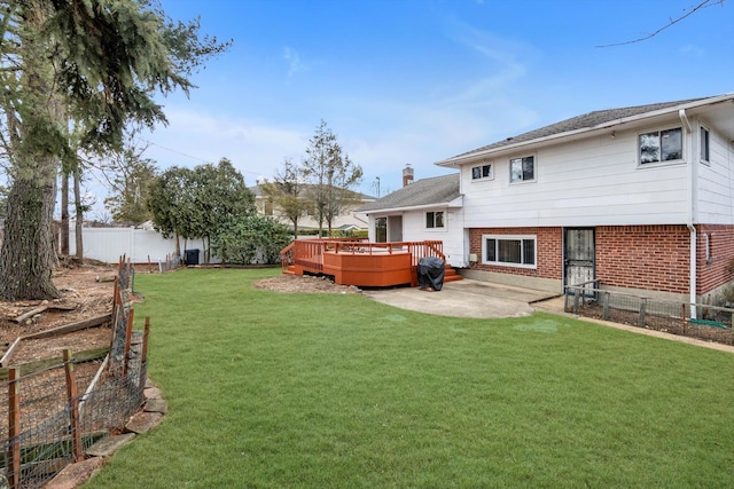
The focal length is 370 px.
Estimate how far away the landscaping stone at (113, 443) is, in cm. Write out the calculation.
Endpoints: (90, 457), (130, 432)
Actual size ≈ 38.1 cm
Size in pixels = √((130 − 90)² + (457 − 432)²) = 47 px
Distance = focal length × actual size / size in pixels = 370 × 38.1 / 47 = 299.9 cm
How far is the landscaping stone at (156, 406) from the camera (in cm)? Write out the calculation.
Endpoints: (144, 404), (167, 407)
Actual size ≈ 23.3 cm
Size in pixels = √((167 − 144)² + (407 − 404)²) = 23 px
Distance = focal length × actual size / size in pixels = 370 × 23.3 / 23 = 374.8 cm
